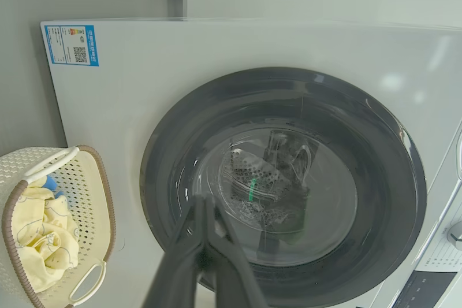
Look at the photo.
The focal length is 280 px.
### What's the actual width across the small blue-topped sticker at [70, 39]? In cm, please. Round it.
Probably around 6 centimeters.

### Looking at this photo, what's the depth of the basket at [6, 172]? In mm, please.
385 millimeters, roughly.

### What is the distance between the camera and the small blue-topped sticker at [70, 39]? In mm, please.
467 millimeters, roughly.

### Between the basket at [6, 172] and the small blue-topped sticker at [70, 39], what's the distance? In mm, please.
It comes to 237 millimeters.

